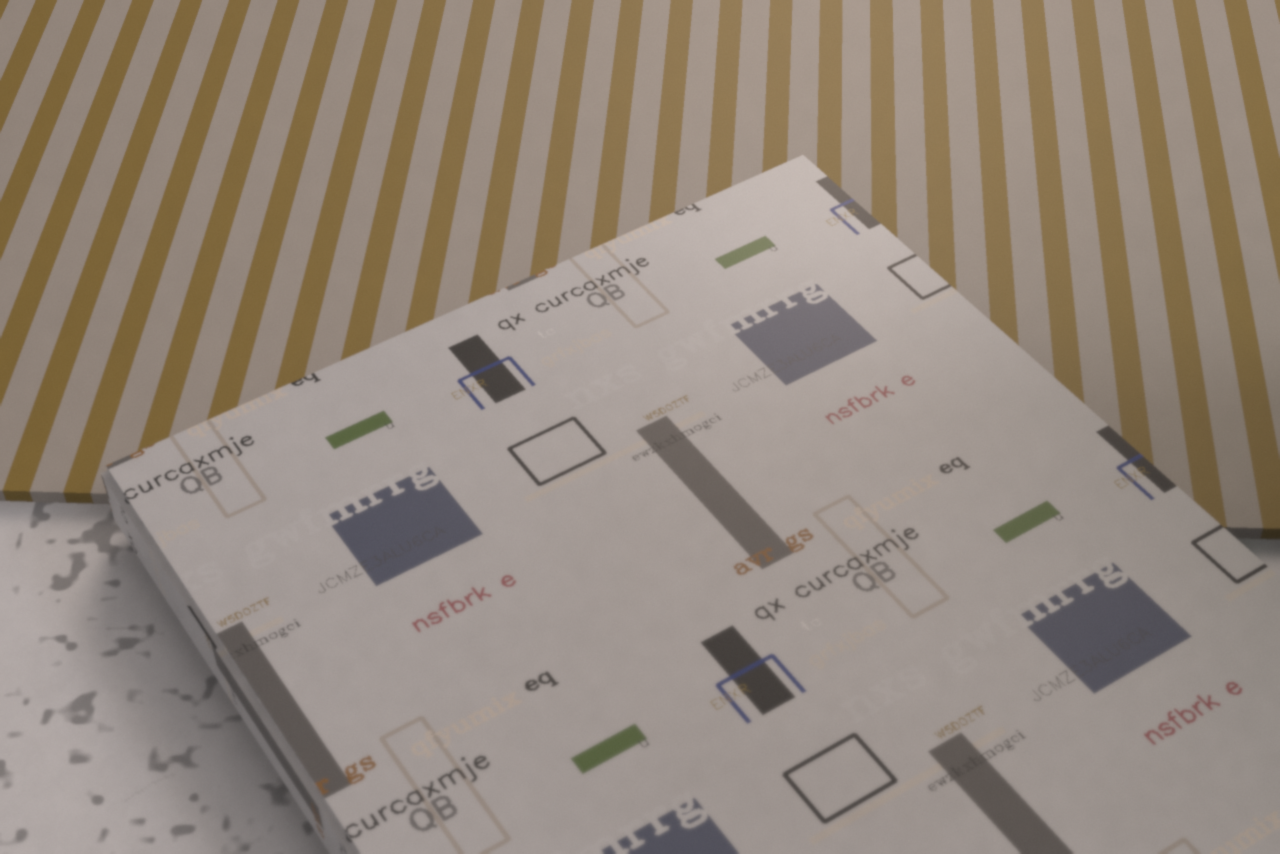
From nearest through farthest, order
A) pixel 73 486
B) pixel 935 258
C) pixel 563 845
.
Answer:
pixel 563 845, pixel 73 486, pixel 935 258

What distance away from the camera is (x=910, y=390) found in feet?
1.00

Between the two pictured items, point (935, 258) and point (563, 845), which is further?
point (935, 258)

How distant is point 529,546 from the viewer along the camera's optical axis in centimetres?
28.9

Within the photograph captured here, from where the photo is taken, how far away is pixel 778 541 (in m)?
0.29

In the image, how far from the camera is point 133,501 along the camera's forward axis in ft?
0.97

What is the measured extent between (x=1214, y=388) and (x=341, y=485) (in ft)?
0.41

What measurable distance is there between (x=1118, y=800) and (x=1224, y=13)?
0.580 ft

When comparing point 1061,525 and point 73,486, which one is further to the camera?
point 73,486

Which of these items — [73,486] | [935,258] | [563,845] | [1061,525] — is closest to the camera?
[563,845]

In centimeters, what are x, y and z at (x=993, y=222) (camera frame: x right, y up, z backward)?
(5.6, 3.2, -34.7)

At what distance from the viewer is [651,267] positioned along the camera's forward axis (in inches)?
12.83

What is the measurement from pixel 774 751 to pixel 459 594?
0.05 metres

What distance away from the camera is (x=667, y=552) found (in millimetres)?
287

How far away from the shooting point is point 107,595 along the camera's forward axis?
30.2 centimetres

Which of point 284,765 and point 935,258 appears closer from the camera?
point 284,765

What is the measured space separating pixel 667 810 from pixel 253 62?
0.18 metres

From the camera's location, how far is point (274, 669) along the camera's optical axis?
10.85 inches

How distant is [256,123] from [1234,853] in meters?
0.20

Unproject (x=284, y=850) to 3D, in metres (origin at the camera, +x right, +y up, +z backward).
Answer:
(-0.044, -0.052, -0.272)

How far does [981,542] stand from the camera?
287mm

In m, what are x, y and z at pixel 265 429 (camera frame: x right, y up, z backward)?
(-0.052, 0.000, -0.305)

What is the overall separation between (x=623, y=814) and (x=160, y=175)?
0.15 meters
